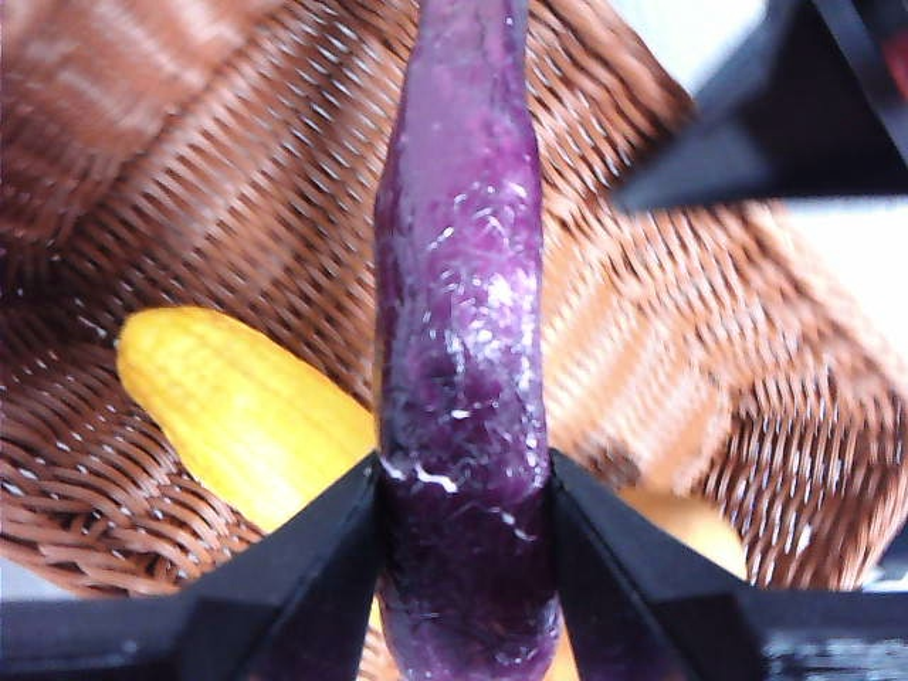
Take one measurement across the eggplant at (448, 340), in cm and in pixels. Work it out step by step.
Real span ≈ 2.9 cm
Edge pixels: (376, 342), (539, 339)
Span in the image = √((539 - 376)² + (342 - 339)²) = 163 px
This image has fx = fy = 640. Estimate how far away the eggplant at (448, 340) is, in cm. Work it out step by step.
Distance = focal length · real span / span in the image = 640 · 2.9 / 163 = 11.4 cm
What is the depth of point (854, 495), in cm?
24.4
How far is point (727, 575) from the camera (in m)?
0.084
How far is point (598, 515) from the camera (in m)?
0.104
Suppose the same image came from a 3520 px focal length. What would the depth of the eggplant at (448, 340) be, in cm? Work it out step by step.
Distance = focal length · real span / span in the image = 3520 · 2.9 / 163 = 62.6 cm
